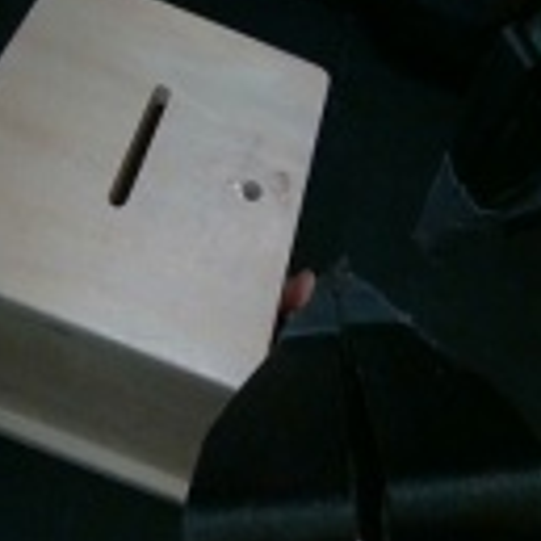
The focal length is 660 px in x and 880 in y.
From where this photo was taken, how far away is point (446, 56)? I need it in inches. 18.5
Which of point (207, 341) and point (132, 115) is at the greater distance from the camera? point (132, 115)
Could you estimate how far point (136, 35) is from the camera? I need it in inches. 12.0
